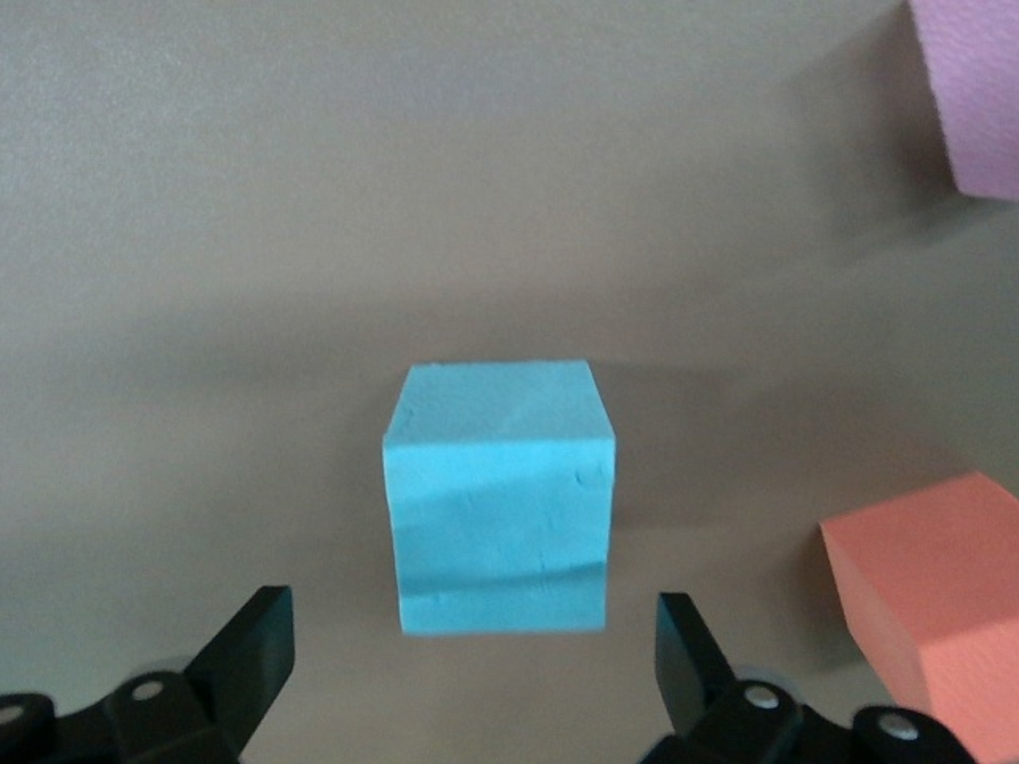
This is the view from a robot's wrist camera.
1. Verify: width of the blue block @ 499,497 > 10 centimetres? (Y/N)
N
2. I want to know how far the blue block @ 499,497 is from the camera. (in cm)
Approx. 15.2 centimetres
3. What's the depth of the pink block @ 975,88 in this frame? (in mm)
Approx. 162 millimetres
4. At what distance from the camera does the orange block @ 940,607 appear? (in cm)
Approx. 18.2 centimetres
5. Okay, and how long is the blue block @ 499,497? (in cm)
Approx. 8.1 centimetres
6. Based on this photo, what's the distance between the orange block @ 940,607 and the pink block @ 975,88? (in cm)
Approx. 14.6 centimetres
